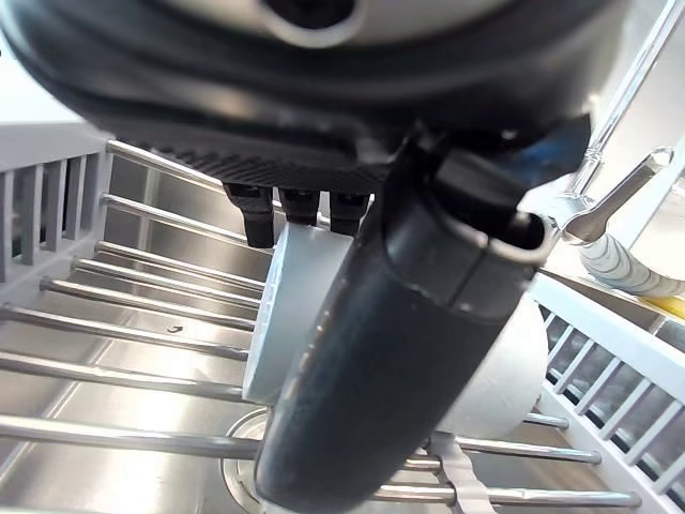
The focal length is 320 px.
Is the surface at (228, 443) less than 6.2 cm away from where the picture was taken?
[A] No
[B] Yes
A
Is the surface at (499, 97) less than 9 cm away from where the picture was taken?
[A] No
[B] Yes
B
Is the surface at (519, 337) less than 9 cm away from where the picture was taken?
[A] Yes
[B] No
B
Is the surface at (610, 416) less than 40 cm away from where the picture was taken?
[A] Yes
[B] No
A
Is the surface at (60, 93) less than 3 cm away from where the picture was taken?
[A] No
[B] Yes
A
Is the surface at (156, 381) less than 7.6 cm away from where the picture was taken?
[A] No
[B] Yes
A
